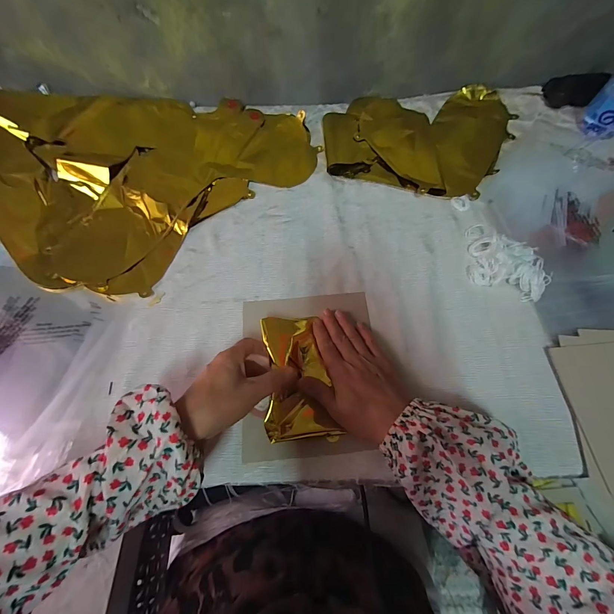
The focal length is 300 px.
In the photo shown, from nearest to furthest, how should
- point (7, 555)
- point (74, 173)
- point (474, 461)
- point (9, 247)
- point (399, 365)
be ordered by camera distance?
point (7, 555), point (474, 461), point (399, 365), point (9, 247), point (74, 173)

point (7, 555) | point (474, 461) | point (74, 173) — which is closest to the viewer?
point (7, 555)

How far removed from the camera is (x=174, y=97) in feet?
1.751

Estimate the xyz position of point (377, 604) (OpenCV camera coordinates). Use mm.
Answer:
(60, 255, 254)

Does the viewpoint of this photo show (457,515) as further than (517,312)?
No

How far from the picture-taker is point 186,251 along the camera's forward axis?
1.421ft

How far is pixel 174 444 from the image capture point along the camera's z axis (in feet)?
0.698

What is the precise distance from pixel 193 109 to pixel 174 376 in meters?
0.471

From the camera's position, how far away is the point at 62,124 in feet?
1.587

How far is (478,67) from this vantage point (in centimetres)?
49.4

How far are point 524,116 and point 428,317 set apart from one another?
430 mm

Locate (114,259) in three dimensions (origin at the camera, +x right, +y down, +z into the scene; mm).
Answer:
(-270, -67, 418)

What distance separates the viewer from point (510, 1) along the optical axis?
417 millimetres

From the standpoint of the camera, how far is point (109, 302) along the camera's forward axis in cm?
39.3

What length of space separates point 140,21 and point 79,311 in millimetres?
427

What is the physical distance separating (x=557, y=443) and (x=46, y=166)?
0.782 metres

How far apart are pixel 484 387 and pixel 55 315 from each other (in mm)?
541

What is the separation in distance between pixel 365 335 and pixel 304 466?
163 millimetres

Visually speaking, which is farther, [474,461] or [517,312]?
[517,312]

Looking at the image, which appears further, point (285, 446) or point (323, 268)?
point (323, 268)

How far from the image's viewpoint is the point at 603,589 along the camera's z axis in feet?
0.731

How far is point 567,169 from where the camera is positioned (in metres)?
0.438

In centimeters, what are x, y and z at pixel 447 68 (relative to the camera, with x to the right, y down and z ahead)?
(23.4, -39.6, 49.3)
